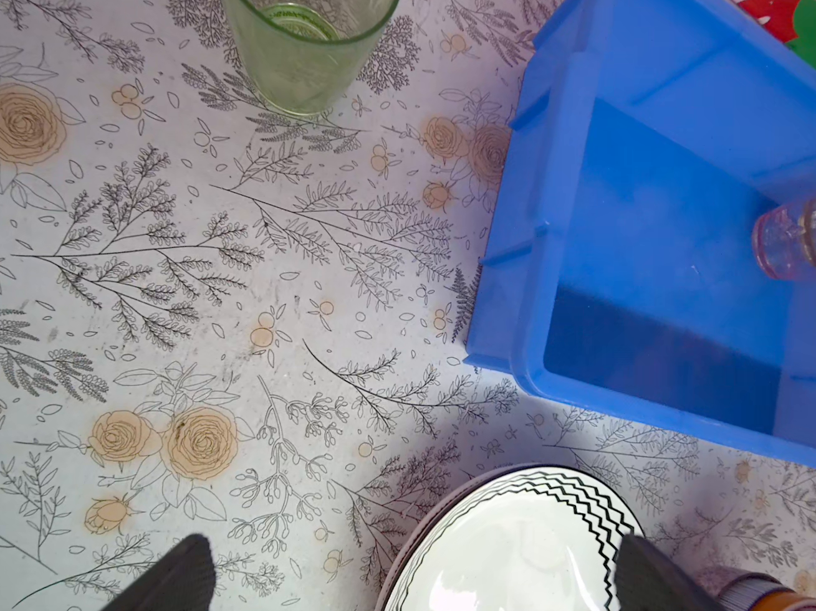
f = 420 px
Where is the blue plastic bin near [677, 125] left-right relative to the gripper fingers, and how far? 8.6in right
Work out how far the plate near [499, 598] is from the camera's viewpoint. 11.4in
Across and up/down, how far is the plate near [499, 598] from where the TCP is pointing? 2.3in right, then 8.0in down
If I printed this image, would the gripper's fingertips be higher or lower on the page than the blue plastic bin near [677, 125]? lower
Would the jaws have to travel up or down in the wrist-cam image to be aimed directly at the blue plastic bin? up
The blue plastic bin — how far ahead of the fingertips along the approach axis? 12.3in
